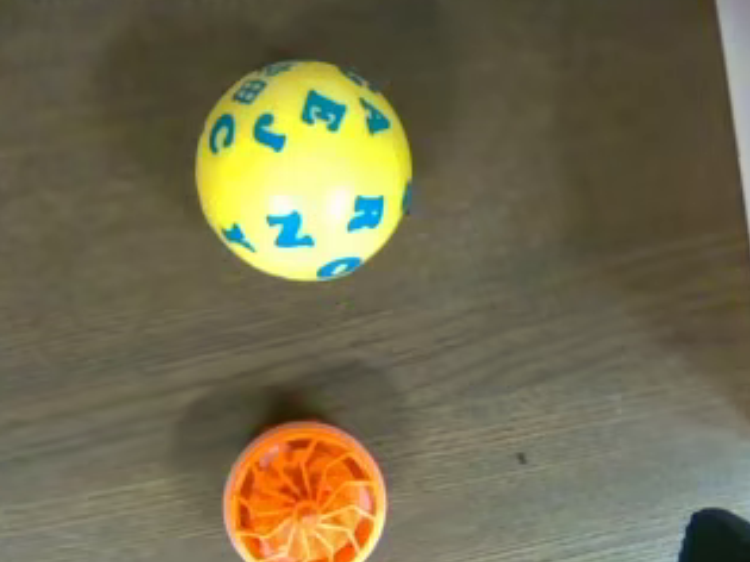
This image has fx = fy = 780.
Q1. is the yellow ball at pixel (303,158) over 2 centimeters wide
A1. yes

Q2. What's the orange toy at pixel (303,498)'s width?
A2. 5 centimeters

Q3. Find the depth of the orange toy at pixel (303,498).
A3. 24 centimeters

